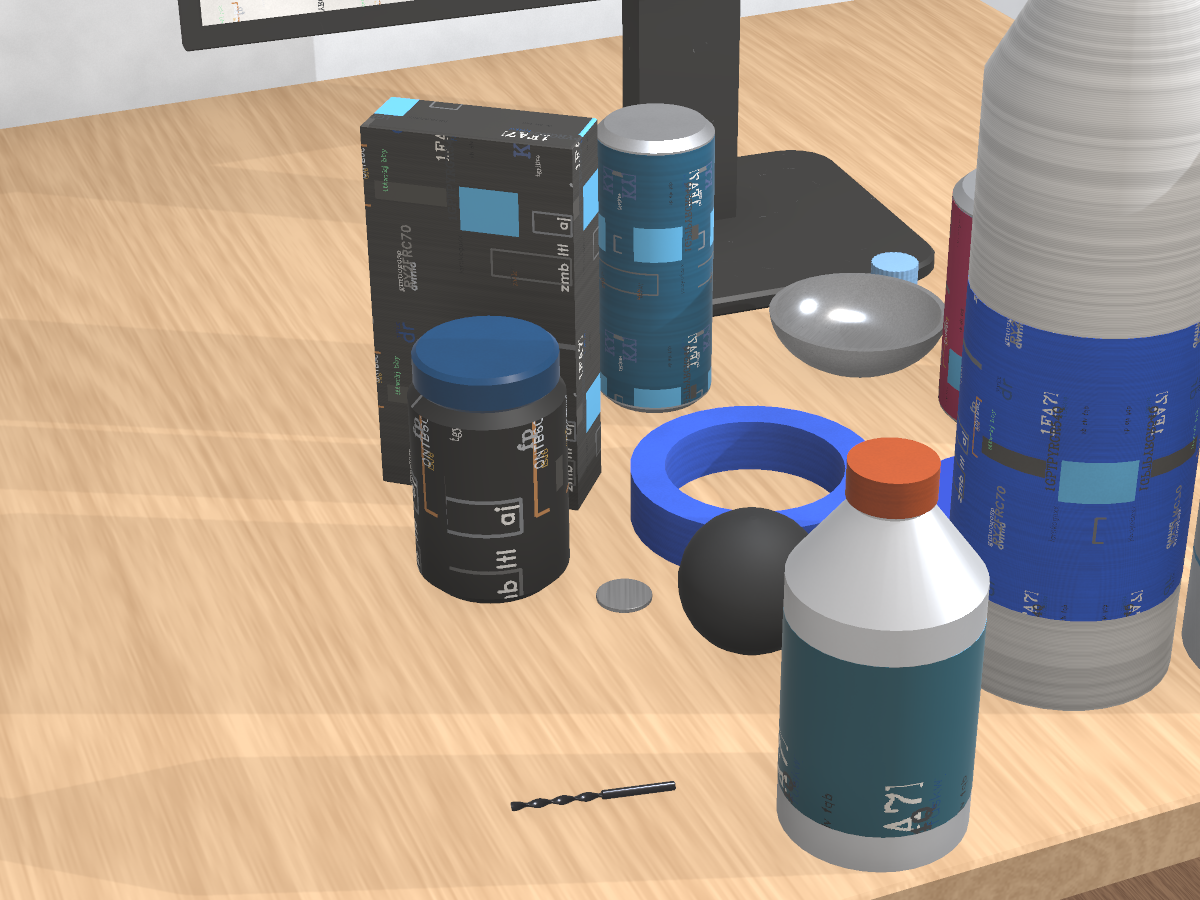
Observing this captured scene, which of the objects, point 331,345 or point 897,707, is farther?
point 331,345

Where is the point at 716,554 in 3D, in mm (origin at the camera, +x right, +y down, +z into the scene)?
(44, 39, 861)

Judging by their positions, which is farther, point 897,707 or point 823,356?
point 823,356

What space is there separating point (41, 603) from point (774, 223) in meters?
0.469

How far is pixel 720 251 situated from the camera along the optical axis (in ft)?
3.901

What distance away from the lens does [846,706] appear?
2.449 ft

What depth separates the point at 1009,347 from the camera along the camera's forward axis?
0.797 meters

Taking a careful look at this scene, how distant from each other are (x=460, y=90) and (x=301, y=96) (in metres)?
0.098

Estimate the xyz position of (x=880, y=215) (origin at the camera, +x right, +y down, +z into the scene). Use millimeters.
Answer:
(150, -125, 1227)

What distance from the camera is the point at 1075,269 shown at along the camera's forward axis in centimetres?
76.9

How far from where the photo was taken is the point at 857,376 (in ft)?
3.526

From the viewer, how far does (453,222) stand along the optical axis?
93.3cm

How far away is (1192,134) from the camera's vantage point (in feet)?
2.448

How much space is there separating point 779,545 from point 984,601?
0.129 meters

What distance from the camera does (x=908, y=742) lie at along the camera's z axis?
0.750m

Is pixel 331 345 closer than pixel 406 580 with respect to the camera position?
No

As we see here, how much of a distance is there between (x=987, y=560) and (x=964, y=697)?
0.099m
